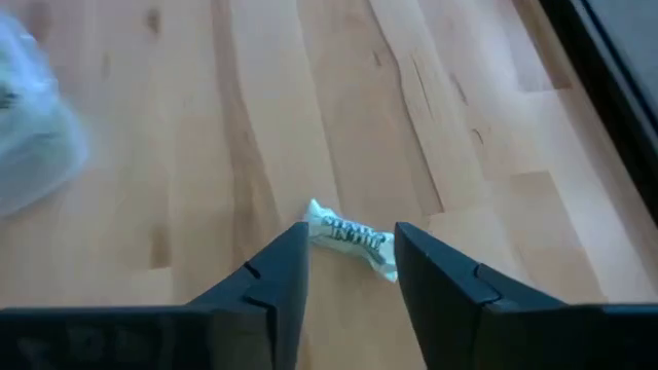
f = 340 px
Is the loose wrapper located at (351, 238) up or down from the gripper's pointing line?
down
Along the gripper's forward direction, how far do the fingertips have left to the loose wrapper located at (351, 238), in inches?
about 1.9 in
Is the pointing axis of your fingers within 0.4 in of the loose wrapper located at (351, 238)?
nope
